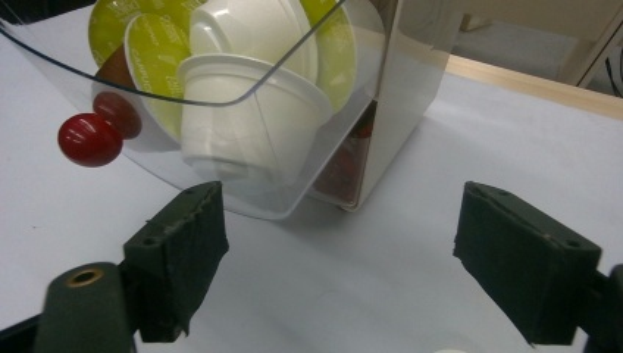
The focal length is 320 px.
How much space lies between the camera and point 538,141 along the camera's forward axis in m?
0.285

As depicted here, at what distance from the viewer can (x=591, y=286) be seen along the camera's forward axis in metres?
0.064

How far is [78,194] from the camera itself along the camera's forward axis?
0.237m

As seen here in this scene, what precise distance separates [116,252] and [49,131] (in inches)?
6.42

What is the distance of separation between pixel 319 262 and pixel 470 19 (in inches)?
90.92

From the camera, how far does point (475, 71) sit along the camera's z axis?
402 millimetres

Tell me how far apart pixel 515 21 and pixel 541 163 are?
139.8 centimetres

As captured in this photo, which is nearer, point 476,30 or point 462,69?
point 462,69

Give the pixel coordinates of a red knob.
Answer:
(90, 138)

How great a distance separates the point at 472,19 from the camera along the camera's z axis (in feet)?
6.590

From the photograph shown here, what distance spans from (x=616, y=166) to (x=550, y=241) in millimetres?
289

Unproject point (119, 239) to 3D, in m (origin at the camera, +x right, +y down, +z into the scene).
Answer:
(-0.128, 0.042, 0.212)

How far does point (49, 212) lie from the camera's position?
22.6 centimetres

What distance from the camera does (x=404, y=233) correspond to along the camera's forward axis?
0.717 ft

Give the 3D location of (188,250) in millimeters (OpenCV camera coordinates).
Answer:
(-27, 17, 72)

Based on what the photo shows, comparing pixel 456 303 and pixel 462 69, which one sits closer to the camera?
pixel 456 303

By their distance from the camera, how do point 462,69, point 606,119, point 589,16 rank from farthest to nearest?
point 589,16, point 462,69, point 606,119

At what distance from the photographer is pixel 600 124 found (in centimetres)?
30.4
